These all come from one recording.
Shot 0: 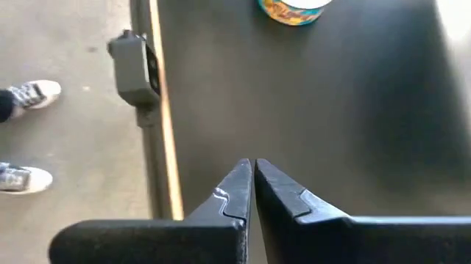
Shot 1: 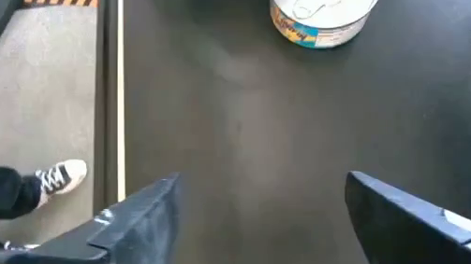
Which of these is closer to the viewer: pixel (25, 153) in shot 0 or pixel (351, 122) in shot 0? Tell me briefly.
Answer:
It looks like pixel (351, 122) in shot 0 is nearer.
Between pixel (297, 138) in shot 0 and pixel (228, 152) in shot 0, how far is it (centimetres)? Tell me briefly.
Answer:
My estimate is 7.3 centimetres.
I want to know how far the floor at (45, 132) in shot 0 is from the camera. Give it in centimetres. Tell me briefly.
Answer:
Close to 77.6 centimetres.
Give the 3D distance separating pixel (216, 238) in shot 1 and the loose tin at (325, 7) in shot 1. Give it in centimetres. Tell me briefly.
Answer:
Around 20.0 centimetres.
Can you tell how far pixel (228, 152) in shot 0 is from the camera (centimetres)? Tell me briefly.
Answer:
About 24.1 centimetres.
